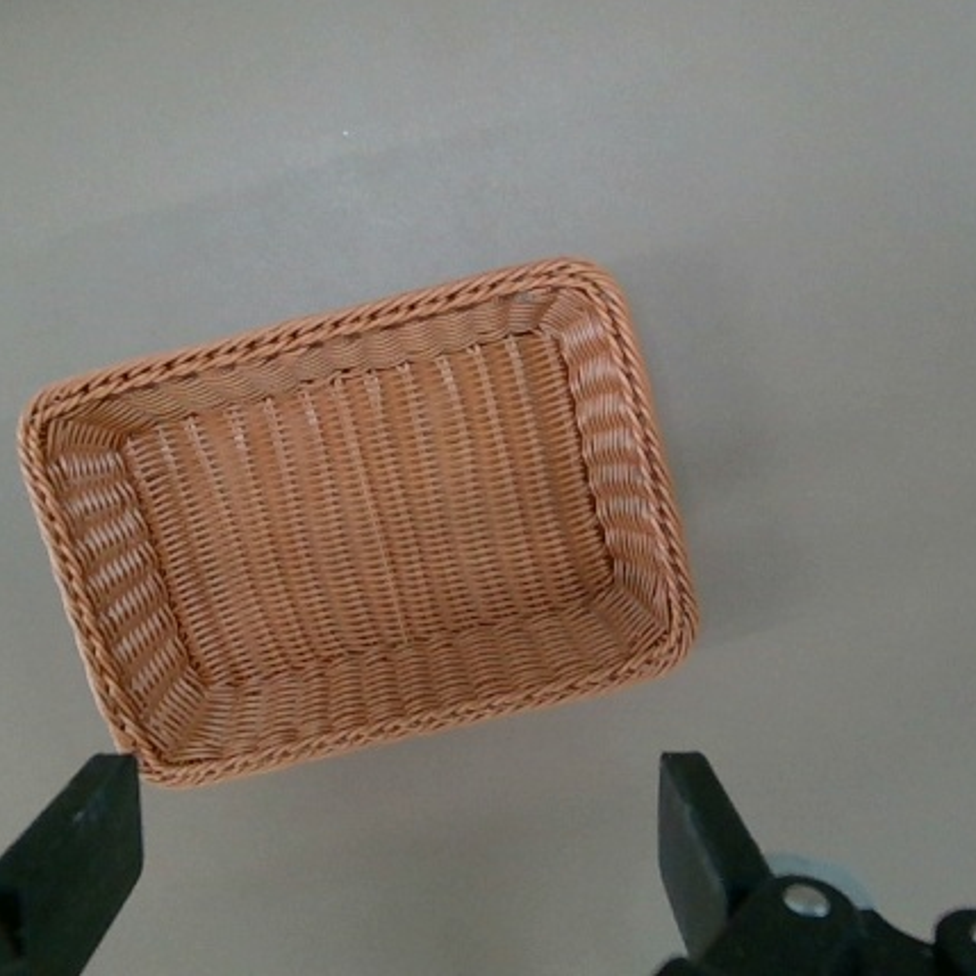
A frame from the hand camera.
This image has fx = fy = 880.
Do I correct left or right to get aligned with the brown basket at pixel 387,519?
Answer: Left.
How far from the camera would you say the brown basket at pixel 387,519 is?
Answer: 54.7 cm.
